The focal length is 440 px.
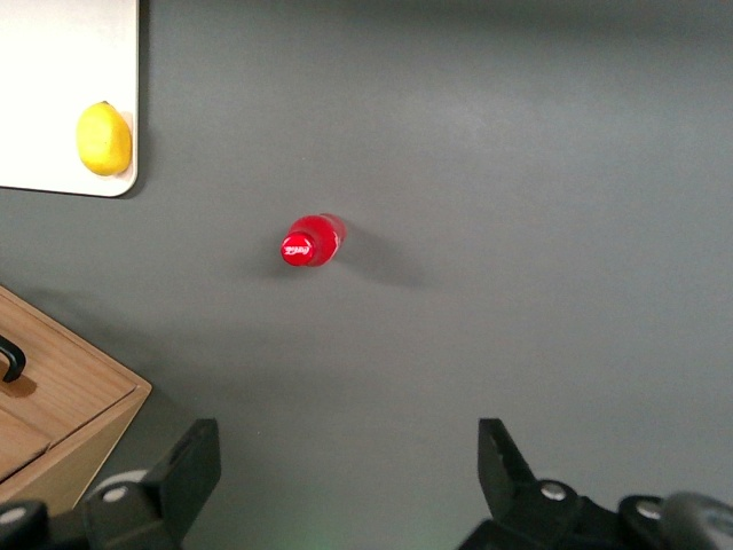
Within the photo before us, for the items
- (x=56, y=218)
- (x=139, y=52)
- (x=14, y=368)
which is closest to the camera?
(x=14, y=368)

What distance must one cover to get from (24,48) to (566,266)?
28.05 inches

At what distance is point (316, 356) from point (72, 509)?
0.41 m

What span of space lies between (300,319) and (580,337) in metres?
0.37

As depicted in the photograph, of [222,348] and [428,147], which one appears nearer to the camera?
[428,147]

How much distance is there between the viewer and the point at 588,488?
0.62m

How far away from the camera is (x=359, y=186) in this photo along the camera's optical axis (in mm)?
550

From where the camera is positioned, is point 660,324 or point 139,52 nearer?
point 139,52

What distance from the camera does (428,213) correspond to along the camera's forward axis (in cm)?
55.5

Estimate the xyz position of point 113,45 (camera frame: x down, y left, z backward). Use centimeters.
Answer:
(-27.4, 30.7, -52.0)

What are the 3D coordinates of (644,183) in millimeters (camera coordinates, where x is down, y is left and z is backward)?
(-115, -341, -548)

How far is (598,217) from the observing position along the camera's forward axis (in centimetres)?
55.5

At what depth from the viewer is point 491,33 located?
1.704ft

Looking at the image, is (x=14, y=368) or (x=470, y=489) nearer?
(x=14, y=368)

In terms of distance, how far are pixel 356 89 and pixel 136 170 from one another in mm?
291

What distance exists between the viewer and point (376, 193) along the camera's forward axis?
55.2 cm

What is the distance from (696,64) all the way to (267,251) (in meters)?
0.57

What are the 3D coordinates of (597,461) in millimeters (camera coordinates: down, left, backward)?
(259, -315, -610)

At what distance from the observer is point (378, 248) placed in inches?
22.17

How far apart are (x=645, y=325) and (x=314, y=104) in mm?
513

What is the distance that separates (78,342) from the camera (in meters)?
0.57

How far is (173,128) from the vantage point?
0.54 meters

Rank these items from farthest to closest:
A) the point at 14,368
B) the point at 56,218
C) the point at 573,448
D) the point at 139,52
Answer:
the point at 573,448 > the point at 56,218 > the point at 139,52 > the point at 14,368
